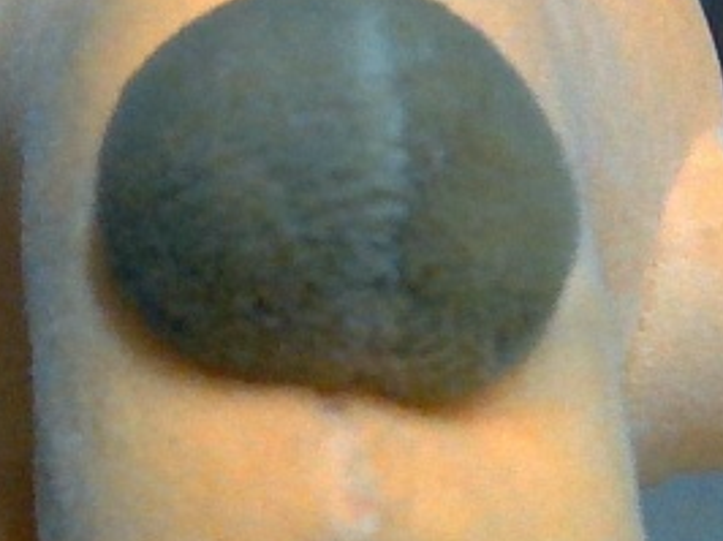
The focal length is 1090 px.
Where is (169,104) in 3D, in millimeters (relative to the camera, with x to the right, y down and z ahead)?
(-10, -8, 54)

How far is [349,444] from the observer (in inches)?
2.20

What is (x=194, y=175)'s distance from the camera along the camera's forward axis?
0.05 m

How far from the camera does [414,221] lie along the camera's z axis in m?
0.05

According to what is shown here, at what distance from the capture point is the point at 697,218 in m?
0.13

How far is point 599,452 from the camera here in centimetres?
6.6

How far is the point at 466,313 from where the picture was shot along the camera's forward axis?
5.6cm

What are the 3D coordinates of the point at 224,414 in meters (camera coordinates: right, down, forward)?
(-0.007, 0.007, 0.056)

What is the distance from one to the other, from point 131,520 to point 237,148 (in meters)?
0.02

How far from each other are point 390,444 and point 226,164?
0.02 m

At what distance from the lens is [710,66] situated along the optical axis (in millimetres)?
141

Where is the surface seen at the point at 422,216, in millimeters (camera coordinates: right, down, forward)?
(3, -3, 54)

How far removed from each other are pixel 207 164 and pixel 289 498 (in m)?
0.02

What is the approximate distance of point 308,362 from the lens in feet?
0.18

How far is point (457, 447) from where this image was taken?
0.192ft
